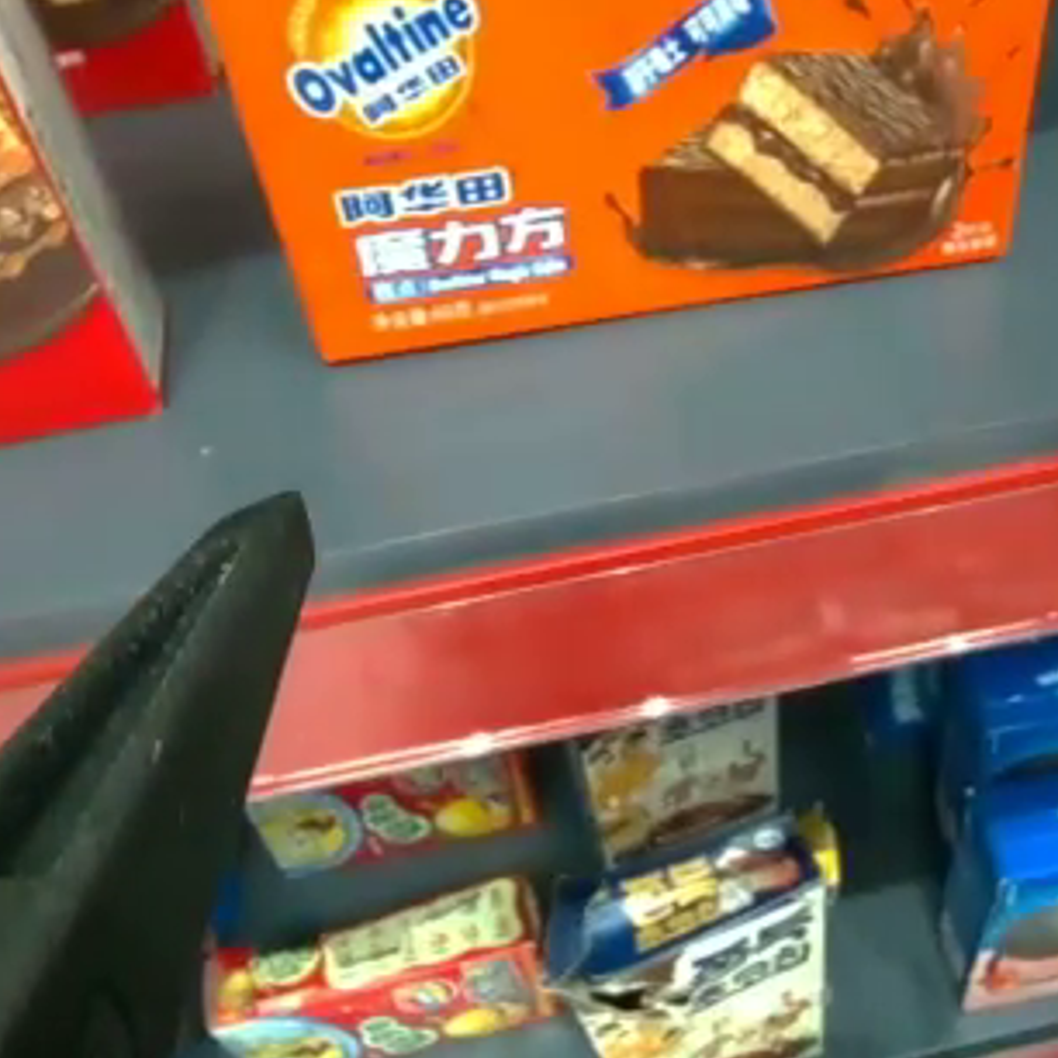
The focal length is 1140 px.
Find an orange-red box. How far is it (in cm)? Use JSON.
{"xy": [565, 150], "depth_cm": 22.9}
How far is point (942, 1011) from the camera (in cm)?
48.8
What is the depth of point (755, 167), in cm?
24.1
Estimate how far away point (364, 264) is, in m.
0.238
